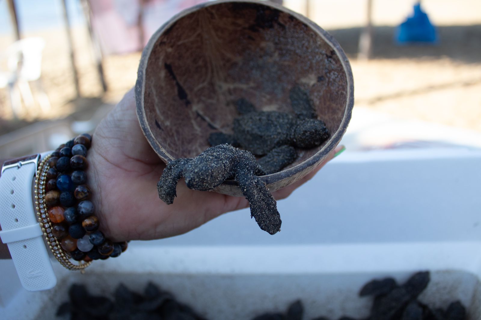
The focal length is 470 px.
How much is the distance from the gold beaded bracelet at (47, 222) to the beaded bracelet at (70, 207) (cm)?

1.3 centimeters.

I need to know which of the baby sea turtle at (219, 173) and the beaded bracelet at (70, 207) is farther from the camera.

The beaded bracelet.

